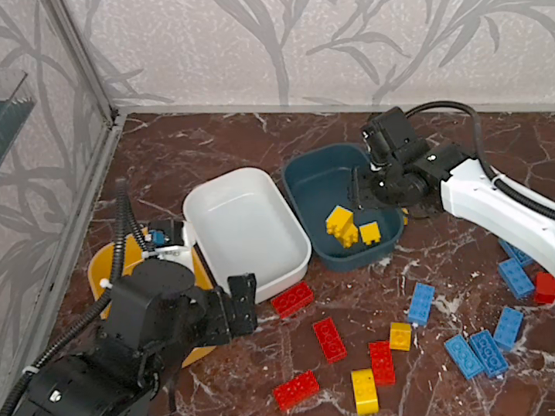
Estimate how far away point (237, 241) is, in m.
1.006
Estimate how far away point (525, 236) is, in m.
0.596
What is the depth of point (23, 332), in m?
0.967
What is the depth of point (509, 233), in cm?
61.4
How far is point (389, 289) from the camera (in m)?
0.967
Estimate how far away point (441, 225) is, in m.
1.051
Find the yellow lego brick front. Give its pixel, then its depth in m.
(364, 385), 0.845 m
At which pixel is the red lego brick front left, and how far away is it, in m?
(303, 387), 0.844 m
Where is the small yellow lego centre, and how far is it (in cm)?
(400, 339), 89.6 cm
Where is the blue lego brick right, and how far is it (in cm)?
(507, 331), 90.3 cm
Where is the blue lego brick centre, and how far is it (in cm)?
(422, 304), 93.5 cm
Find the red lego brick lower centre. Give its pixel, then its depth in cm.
(383, 362), 86.3 cm
